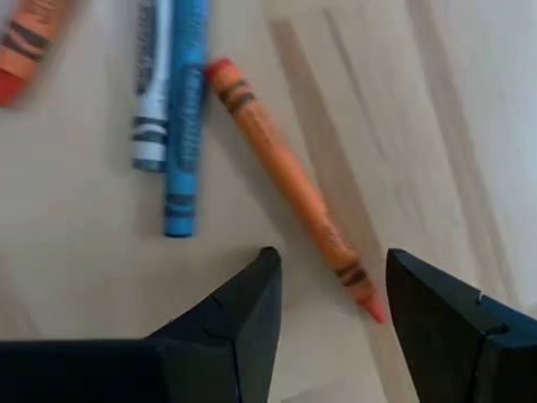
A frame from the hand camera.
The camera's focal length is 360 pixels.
So if I just push forward from here, do I pass within 2 inches of the orange crayon at 225,78? Reply YES or NO.
NO

Give the lateral move that would center the gripper on the blue crayon at 185,22. Use inches.
1.7 inches to the left

What distance separates the blue crayon at 185,22 from the camera, in inches?
3.7 inches

